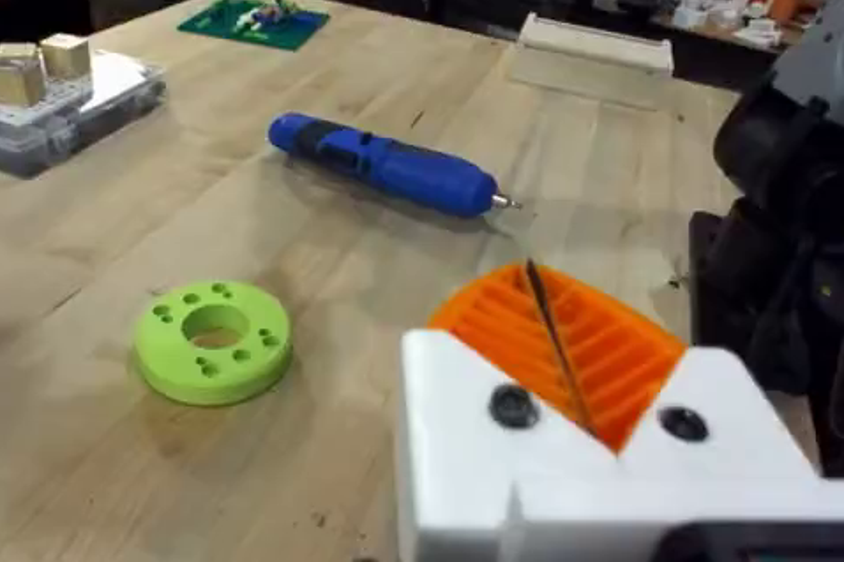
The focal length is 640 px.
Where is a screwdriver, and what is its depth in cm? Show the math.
Position in the image: (382, 163)
Edges: (271, 125), (516, 206)
Size in pixels = sqrt((516 - 271)^2 + (206 - 125)^2) = 258 px
True size: about 22.6 cm
Depth = focal length * true size / size in pixels = 640 * 22.6 / 258 = 56.1 cm
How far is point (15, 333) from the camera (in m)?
0.381
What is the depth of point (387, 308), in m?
0.433
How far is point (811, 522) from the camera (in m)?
0.085
